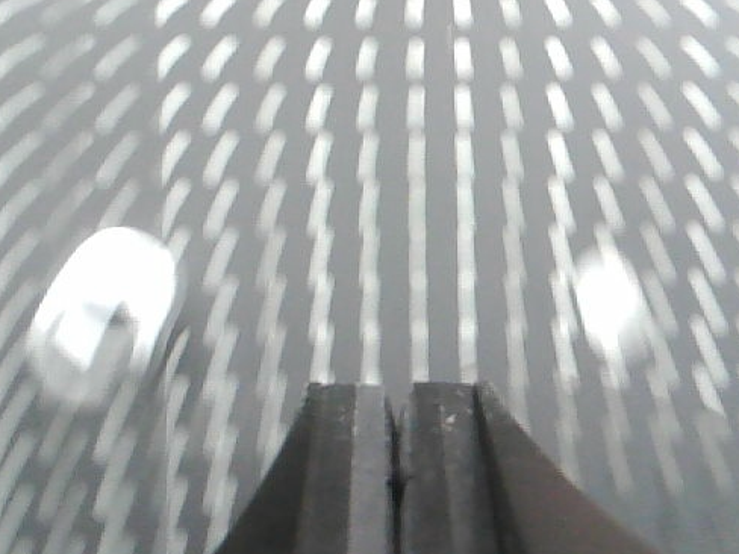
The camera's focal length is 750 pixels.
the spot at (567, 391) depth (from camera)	234 mm.
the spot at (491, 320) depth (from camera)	234 mm.
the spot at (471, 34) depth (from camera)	236 mm.
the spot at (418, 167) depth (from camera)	234 mm.
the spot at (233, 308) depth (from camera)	233 mm.
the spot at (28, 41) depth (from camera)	235 mm.
